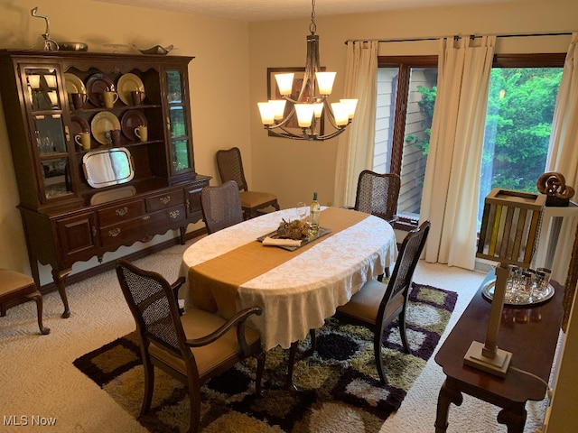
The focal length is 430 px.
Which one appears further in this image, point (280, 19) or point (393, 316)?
point (280, 19)

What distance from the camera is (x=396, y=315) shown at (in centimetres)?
273

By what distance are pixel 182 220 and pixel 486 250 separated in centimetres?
314

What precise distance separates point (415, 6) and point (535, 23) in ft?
3.20

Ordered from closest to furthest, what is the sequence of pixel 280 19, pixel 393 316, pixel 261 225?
pixel 393 316 → pixel 261 225 → pixel 280 19

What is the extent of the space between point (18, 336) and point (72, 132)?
1576 millimetres

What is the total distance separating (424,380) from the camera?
8.79 ft

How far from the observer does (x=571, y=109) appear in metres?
3.37

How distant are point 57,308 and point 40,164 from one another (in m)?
1.17

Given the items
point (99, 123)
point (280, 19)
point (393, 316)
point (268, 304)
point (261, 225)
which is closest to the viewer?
point (268, 304)

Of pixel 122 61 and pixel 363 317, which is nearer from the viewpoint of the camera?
pixel 363 317

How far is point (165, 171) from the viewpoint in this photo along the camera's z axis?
4164 mm

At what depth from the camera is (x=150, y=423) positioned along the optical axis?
233cm

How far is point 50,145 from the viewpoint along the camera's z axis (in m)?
3.29

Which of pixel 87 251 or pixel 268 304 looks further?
pixel 87 251

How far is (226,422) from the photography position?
7.68ft

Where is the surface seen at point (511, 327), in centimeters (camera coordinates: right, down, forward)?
(100, 50, 193)

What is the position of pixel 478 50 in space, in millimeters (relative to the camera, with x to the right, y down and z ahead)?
(1624, -1422, 3680)

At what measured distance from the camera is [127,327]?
3.23m

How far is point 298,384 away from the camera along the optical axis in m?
2.61

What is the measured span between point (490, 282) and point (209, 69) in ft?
12.1

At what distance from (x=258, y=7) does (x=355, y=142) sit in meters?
1.62

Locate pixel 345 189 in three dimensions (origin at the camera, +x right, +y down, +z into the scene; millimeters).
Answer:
(618, -291, 4691)
